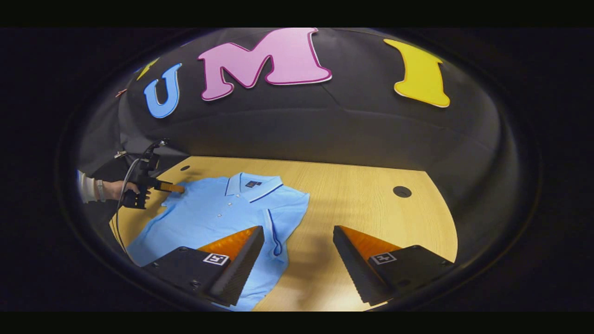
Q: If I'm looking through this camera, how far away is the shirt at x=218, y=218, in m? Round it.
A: Looks like 0.30 m.
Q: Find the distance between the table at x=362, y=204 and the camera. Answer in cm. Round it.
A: Estimated at 33 cm.
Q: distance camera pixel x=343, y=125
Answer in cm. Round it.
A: The camera is 36 cm from pixel x=343, y=125.
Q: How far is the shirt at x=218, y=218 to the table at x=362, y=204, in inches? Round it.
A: I'd say 15 in.
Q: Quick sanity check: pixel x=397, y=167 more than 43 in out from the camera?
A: no
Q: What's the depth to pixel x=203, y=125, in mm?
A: About 410 mm from the camera.
